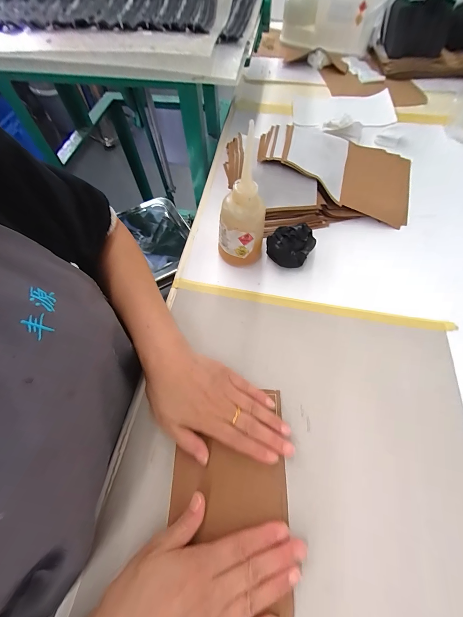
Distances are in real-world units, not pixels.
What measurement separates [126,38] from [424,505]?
2.500 feet

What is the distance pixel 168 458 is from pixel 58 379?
6.22 inches

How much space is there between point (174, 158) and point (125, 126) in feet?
0.774

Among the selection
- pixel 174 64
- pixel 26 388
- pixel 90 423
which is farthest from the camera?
pixel 174 64

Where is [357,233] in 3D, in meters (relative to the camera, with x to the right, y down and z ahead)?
(0.207, -0.123, 0.429)

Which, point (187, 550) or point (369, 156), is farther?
point (369, 156)

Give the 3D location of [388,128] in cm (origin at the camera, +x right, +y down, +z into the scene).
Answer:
(32.0, -36.9, 53.4)

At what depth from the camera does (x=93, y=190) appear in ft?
0.983

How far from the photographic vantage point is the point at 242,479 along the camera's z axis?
26.8 cm

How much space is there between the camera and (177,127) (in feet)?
3.360

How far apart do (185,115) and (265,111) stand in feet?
0.608

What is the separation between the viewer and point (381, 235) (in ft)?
1.394

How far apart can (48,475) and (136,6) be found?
0.842 metres

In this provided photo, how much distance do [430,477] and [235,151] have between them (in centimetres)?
51.3

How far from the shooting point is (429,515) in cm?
27.5

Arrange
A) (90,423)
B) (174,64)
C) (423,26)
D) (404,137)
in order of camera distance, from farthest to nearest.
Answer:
(423,26), (404,137), (174,64), (90,423)

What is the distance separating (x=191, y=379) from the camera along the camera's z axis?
10.84 inches

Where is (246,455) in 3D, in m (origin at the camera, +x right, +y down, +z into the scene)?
(0.015, 0.153, 0.271)

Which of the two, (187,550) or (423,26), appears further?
(423,26)

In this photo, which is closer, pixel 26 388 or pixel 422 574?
pixel 26 388

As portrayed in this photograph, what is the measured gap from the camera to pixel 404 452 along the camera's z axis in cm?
29.8

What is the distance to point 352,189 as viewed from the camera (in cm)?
67.1

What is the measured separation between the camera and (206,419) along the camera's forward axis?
27.2 cm
